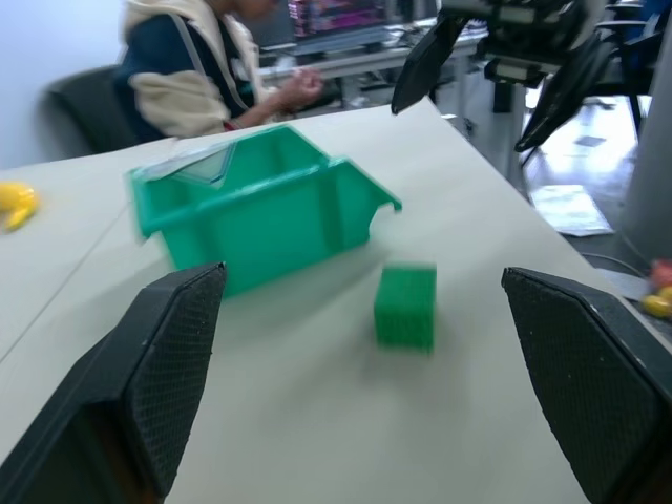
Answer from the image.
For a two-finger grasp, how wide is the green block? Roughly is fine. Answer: ~3 centimetres
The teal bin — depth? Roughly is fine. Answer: ~27 centimetres
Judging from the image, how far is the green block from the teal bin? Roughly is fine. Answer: ~11 centimetres
